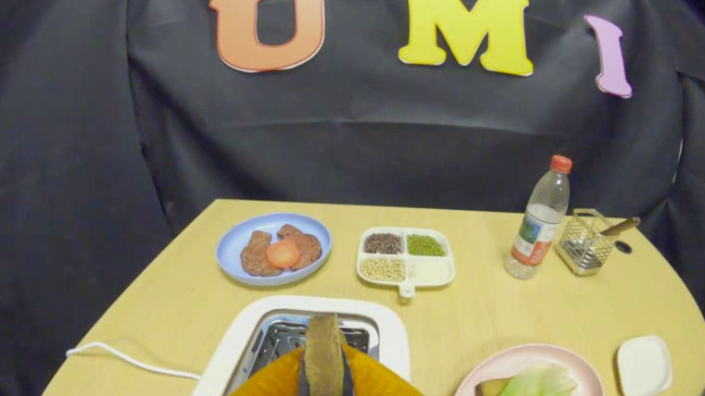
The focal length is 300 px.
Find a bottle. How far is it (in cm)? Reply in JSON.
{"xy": [550, 192], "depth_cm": 35.0}
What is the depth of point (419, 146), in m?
0.699
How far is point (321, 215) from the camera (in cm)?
65.3
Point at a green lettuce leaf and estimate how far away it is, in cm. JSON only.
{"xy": [546, 385], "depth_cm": 21.4}
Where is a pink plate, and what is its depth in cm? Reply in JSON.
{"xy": [513, 359], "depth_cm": 27.1}
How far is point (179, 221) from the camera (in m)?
0.849
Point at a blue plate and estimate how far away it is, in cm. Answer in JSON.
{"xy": [274, 220], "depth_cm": 58.2}
